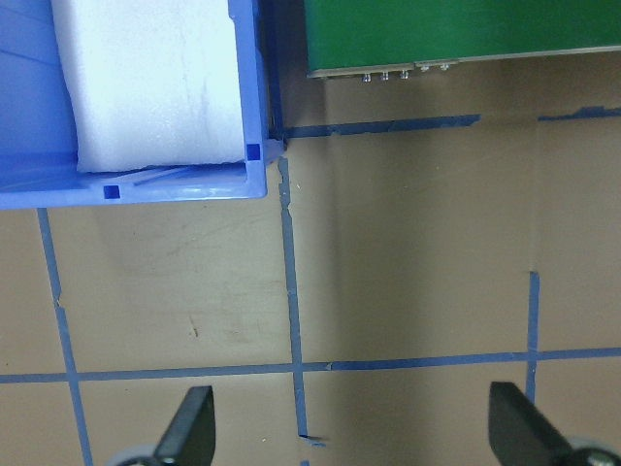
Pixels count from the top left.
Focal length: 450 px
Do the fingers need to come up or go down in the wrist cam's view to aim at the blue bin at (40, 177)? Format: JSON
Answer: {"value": "up"}
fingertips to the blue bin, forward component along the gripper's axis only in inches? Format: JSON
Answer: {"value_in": 8.0}
